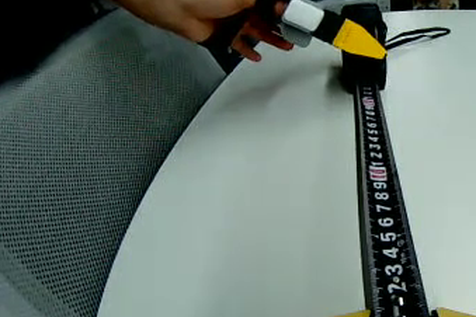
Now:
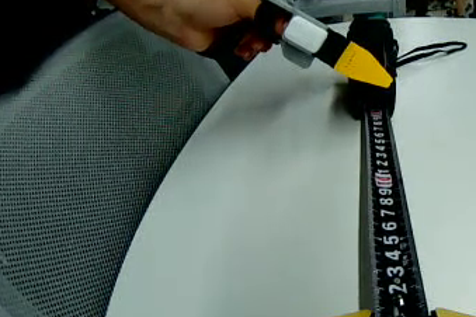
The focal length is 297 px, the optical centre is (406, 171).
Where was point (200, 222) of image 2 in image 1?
[201, 195]
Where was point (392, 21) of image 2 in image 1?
[381, 10]
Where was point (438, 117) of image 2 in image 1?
[430, 90]
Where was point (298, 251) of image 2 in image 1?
[301, 210]
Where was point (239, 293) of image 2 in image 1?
[242, 254]
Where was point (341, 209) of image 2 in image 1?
[342, 170]
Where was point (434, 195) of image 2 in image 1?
[431, 153]
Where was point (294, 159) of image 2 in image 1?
[293, 133]
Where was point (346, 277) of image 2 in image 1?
[350, 228]
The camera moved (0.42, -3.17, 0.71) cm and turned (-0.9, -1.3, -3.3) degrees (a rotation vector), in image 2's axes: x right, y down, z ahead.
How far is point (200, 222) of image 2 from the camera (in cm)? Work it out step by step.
Same point in image 1: (201, 195)
Lens distortion: too large to triangulate
Estimated depth ≈ 18.3 cm
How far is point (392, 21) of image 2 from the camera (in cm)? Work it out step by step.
Same point in image 1: (381, 10)
Lens distortion: too large to triangulate
Estimated depth ≈ 55.8 cm
